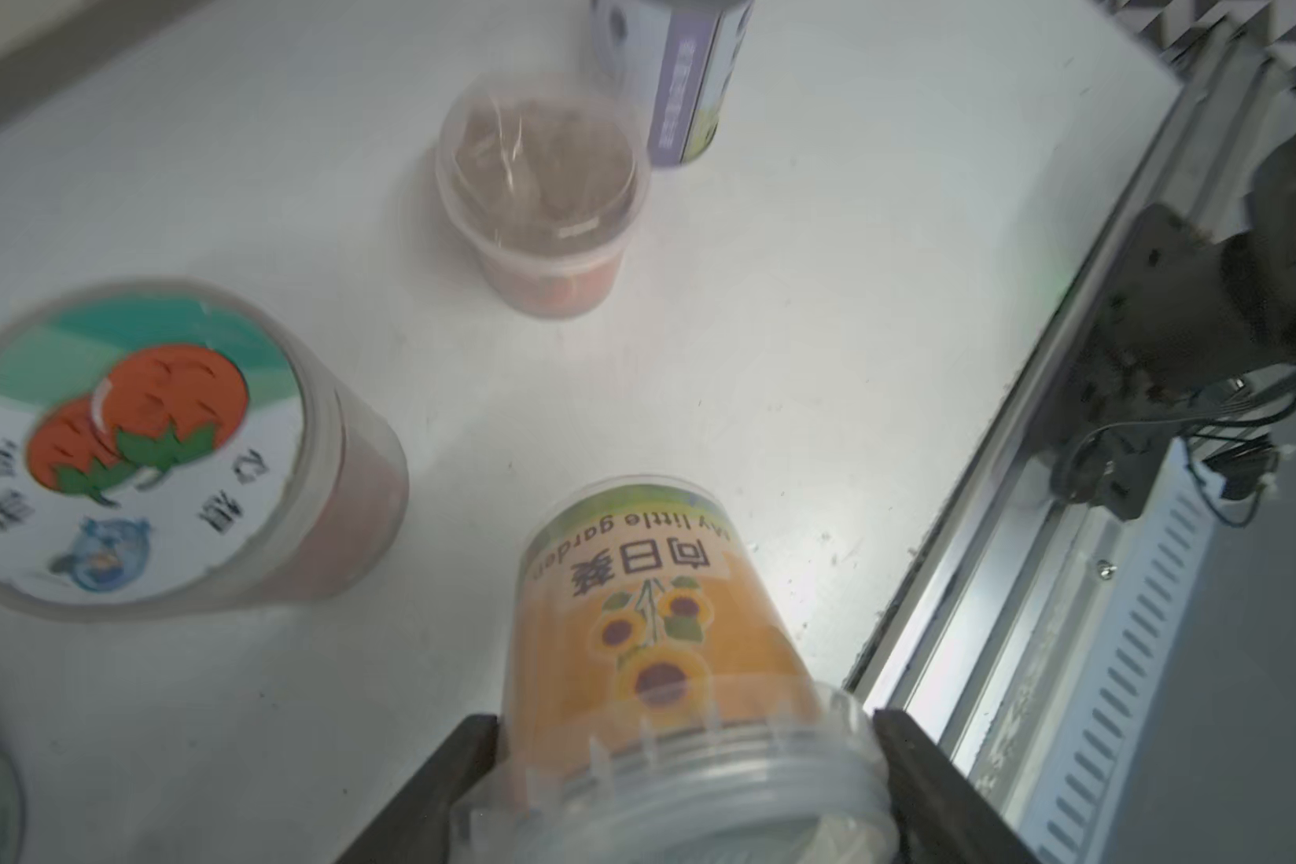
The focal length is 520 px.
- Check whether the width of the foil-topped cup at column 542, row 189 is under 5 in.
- Yes.
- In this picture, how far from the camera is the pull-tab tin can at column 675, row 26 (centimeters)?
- 21.5 cm.
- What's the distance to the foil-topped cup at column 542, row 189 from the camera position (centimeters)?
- 20.2 cm.
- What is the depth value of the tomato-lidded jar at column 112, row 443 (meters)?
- 0.134 m.
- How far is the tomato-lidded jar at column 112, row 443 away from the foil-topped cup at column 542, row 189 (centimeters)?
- 14.7 cm.
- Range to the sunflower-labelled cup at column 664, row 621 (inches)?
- 3.2 in.
